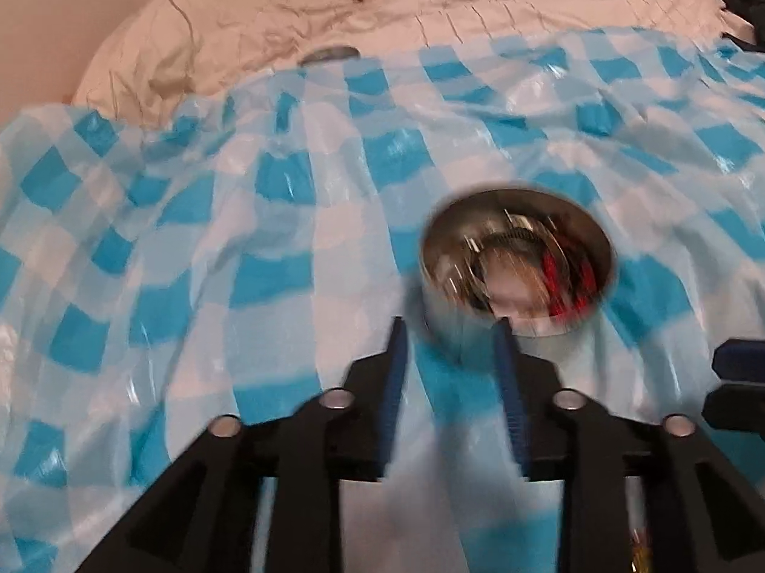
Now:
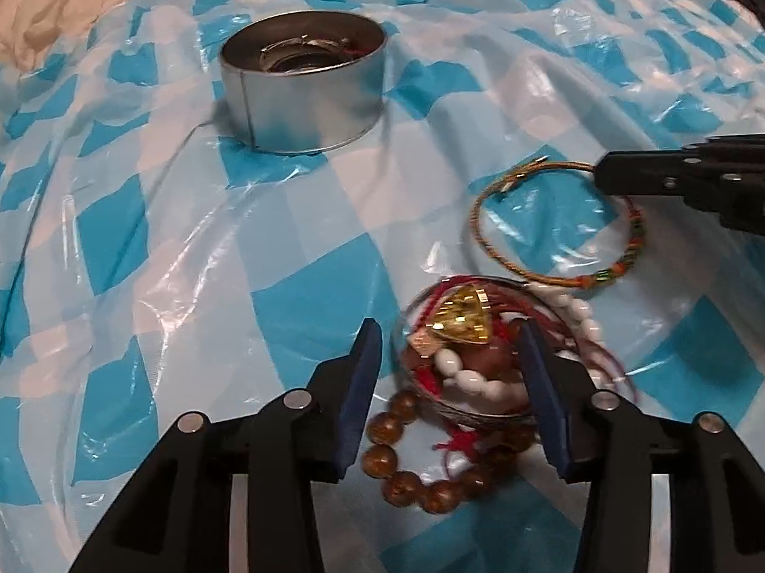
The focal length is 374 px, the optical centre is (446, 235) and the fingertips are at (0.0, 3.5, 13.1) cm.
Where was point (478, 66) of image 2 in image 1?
[689, 276]
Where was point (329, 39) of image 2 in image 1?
[535, 218]
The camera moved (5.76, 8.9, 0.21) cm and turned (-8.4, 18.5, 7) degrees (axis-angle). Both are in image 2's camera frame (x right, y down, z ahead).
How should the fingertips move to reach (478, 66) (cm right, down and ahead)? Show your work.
Match in image 1: (689, 276)
Lens distortion: too large to triangulate
Depth by eye: about 22.5 cm
Right of the camera: about 2.1 cm
Down from the camera: about -11.0 cm
Offset = (right, down, depth) - fingertips = (2.1, -11.0, 22.5) - (0.0, 3.5, 13.1) = (2.1, -14.5, 9.4) cm
Would the fingertips close on that exact spot? no
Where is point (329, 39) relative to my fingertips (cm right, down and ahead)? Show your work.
Match in image 1: (535, 218)
Lens distortion: too large to triangulate
Depth by eye: about 21.6 cm
Right of the camera: about -7.8 cm
Down from the camera: about -13.1 cm
Offset = (right, down, depth) - fingertips = (-7.8, -13.1, 21.6) - (0.0, 3.5, 13.1) = (-7.8, -16.6, 8.5) cm
Would the fingertips close on that exact spot? no
